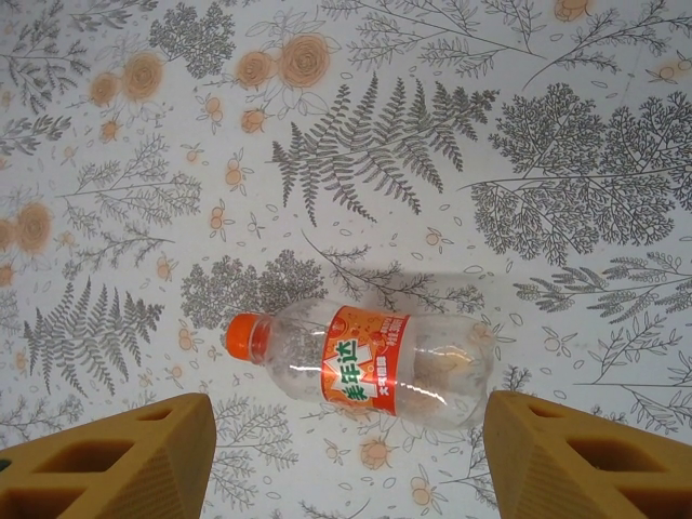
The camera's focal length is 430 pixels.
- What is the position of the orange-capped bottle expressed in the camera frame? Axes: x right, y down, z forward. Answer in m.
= 0.039, 0.061, 0.237
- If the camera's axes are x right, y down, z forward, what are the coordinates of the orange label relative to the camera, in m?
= 0.009, 0.043, 0.227
